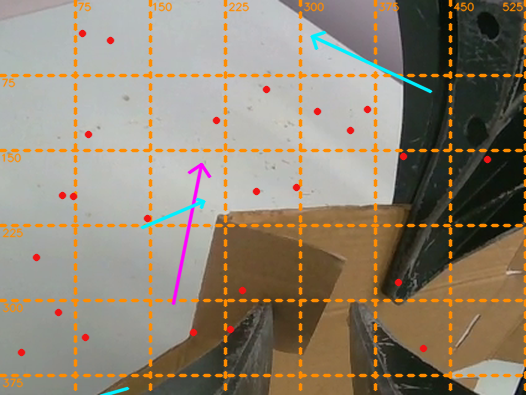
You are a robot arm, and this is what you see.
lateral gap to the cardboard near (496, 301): Right by 0.105 meters.
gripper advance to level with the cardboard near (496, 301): 0.066 meters.
